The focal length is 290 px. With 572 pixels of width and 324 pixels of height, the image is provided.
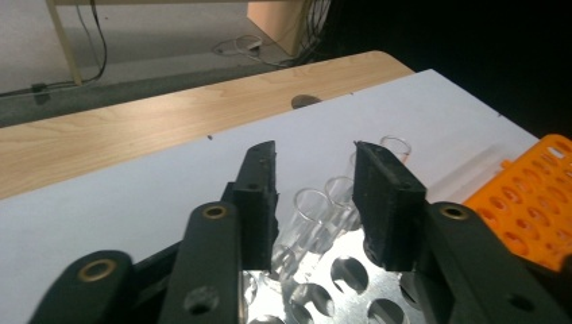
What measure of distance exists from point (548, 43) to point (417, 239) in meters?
1.088

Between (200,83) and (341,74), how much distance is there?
1203 millimetres

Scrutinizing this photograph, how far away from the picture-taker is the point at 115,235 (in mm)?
198

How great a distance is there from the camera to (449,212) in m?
0.072

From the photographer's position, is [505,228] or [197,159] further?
[197,159]

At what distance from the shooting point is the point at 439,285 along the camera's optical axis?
0.228 ft

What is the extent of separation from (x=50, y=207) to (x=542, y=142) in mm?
445

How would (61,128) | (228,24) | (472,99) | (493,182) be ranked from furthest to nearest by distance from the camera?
(228,24) > (472,99) > (61,128) > (493,182)

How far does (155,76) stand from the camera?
4.821 feet

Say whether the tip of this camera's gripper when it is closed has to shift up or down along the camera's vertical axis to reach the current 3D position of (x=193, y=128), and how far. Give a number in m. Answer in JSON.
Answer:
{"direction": "up", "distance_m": 0.037}

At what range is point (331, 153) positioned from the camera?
29.7cm

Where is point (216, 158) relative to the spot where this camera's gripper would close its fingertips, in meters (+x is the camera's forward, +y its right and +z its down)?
(0.150, -0.072, -0.005)

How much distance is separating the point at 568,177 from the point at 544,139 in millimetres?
57

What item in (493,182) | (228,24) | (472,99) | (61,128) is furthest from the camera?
(228,24)

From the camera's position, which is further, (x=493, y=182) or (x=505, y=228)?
(x=493, y=182)

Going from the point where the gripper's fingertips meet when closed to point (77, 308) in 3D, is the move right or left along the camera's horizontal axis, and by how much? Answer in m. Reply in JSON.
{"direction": "left", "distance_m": 0.043}

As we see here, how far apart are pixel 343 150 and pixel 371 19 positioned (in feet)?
3.846

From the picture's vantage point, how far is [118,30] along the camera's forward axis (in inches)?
67.01

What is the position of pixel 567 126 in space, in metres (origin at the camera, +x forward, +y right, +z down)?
(0.831, 0.805, -0.103)

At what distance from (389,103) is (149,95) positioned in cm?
126.6

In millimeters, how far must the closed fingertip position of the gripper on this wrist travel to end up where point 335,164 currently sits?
181

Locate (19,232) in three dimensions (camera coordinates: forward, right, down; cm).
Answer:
(18.7, -17.2, 4.6)

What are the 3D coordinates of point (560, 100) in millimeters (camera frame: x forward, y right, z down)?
(831, 785, -176)

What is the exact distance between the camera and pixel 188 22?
1939 mm

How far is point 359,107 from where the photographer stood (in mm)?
365

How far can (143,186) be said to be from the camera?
22.8cm
